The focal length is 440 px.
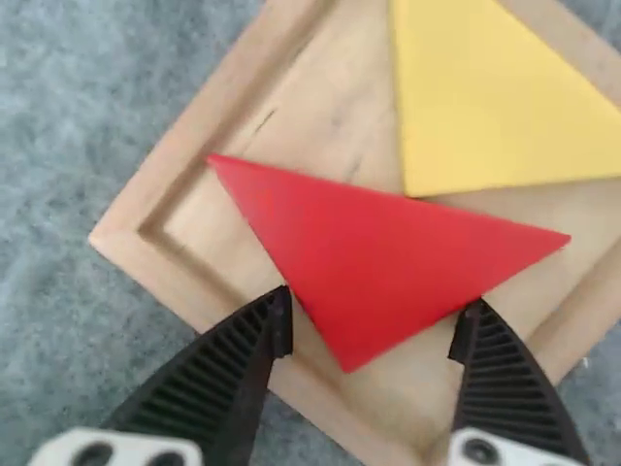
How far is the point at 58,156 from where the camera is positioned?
0.400 ft

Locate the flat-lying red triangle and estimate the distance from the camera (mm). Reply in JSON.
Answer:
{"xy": [378, 258], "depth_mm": 115}

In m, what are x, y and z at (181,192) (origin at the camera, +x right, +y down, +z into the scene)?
(-0.039, -0.011, 0.122)

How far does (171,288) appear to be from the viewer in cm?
12.1

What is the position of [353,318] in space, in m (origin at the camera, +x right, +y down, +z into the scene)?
(0.009, 0.023, 0.118)

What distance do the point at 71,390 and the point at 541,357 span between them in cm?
13.5

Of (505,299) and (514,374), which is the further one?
(505,299)

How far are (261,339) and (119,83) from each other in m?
0.080

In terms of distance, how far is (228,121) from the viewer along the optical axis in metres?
0.118

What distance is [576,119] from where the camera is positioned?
0.358ft

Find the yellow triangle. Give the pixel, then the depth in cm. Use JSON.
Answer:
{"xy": [485, 98], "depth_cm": 11.0}

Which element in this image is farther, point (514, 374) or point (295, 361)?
point (295, 361)

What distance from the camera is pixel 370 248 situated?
115 millimetres

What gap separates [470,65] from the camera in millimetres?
109

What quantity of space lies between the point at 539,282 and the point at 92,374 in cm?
12.9

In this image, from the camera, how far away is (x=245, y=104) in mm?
118

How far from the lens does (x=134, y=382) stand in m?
0.127

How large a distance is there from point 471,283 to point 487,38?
0.062 meters

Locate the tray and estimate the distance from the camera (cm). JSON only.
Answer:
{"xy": [147, 233], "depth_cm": 12.2}
